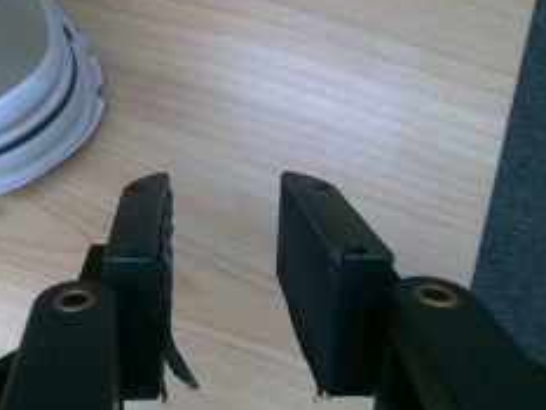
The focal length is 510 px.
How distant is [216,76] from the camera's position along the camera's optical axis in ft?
0.706

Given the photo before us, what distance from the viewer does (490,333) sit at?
69mm

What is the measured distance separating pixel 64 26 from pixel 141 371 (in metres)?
0.151

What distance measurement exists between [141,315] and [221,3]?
0.595ft

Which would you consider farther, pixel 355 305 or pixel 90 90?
pixel 90 90

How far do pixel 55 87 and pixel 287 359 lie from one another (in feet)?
0.428

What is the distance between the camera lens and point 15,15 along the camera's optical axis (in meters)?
0.142

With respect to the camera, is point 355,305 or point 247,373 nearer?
point 355,305

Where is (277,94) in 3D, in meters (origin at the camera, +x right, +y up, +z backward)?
(0.001, 0.047, -0.218)

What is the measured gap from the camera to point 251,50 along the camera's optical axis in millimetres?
221

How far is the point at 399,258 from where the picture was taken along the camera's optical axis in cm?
21.3

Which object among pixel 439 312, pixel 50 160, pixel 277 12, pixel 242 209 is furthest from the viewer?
pixel 277 12

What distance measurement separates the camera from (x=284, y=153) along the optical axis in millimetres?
214

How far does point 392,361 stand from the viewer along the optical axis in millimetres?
79

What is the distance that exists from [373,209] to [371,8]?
0.303 feet

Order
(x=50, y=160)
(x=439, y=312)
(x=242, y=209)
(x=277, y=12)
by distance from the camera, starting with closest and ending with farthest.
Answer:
(x=439, y=312)
(x=50, y=160)
(x=242, y=209)
(x=277, y=12)

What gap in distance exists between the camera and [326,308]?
0.270ft

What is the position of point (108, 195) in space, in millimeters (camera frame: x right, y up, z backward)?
(-66, 4, -197)

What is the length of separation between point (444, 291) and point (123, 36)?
0.182 meters

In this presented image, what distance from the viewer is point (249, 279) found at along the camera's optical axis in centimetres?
20.0

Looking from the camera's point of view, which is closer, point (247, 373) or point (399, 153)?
point (247, 373)

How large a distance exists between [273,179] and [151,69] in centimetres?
7.0

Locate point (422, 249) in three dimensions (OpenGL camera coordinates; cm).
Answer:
(5.8, -1.7, -21.5)
